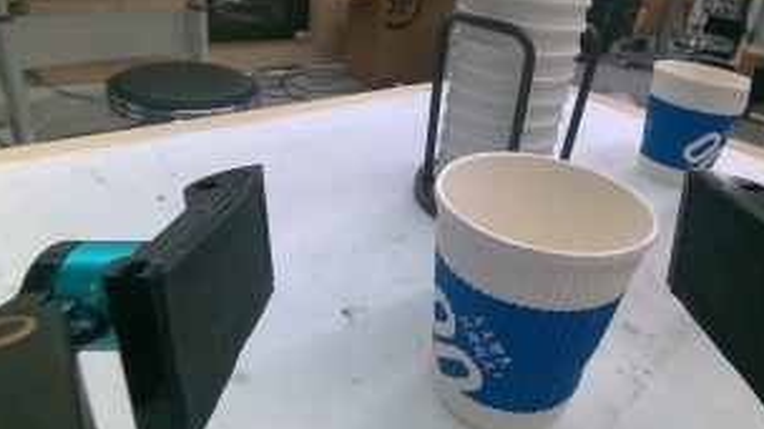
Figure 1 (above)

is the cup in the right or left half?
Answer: Right.
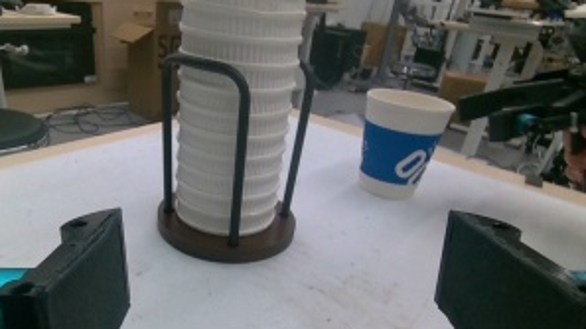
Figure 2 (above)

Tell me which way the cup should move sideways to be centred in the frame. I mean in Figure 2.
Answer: Left.
